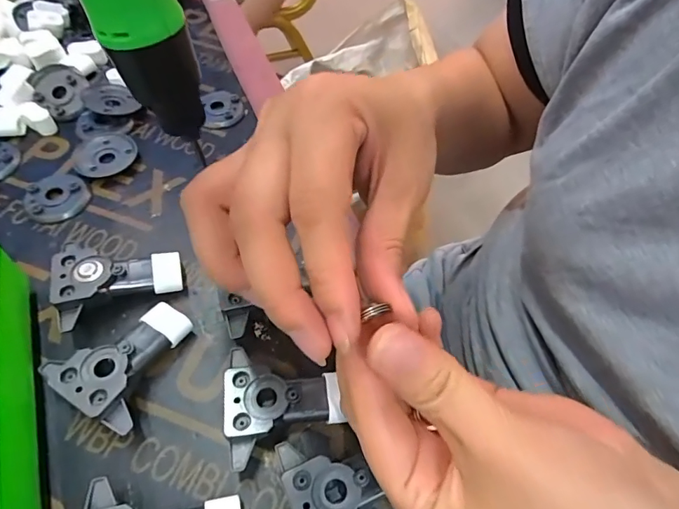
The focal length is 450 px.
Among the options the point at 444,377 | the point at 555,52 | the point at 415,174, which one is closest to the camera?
the point at 444,377

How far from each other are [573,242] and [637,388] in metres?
0.07

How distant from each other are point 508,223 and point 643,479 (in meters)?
0.24

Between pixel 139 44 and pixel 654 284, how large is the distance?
0.765 feet

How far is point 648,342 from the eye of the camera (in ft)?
0.66

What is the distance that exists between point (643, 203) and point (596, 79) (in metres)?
0.07

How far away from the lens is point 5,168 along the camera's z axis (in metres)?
0.32

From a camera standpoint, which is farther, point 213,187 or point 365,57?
point 365,57

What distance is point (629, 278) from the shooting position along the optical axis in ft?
0.66

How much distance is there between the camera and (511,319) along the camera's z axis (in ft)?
0.97

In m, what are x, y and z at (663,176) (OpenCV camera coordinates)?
(0.137, -0.033, 0.183)

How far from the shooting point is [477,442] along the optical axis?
13.9 cm

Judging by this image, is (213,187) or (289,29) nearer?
(213,187)

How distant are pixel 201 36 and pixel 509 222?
1.078 feet

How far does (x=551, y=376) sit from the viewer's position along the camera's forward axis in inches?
10.44

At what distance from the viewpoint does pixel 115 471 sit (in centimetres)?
22.0

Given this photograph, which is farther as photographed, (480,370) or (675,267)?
(480,370)

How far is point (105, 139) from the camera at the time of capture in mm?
337

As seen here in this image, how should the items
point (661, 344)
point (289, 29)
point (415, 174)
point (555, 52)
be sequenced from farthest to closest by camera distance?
point (289, 29) > point (555, 52) > point (661, 344) > point (415, 174)

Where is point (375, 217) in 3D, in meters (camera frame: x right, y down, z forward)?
(0.014, -0.014, 0.165)

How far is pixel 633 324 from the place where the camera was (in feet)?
0.67

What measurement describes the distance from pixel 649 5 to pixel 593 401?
190 mm

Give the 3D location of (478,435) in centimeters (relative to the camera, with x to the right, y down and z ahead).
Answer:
(4.4, 5.7, 13.9)
